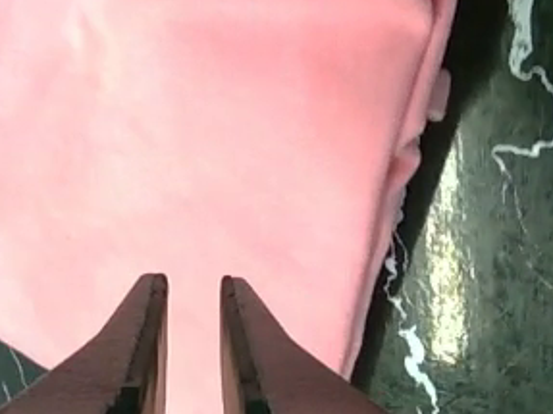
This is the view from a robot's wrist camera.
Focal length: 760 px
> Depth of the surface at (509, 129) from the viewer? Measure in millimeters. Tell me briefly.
The distance from the camera to the surface at (509, 129) is 197 millimeters.
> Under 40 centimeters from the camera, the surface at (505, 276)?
yes
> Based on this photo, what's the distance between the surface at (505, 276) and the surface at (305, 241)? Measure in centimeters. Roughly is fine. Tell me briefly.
As the crow flies, the surface at (505, 276) to the surface at (305, 241) is 5 centimeters.
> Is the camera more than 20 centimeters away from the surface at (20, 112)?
yes
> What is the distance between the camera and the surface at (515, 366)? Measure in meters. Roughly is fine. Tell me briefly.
Relative to the camera, the surface at (515, 366) sits at a depth of 0.22 meters.
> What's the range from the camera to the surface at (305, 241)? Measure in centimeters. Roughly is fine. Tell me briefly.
The surface at (305, 241) appears at a camera distance of 21 centimeters.
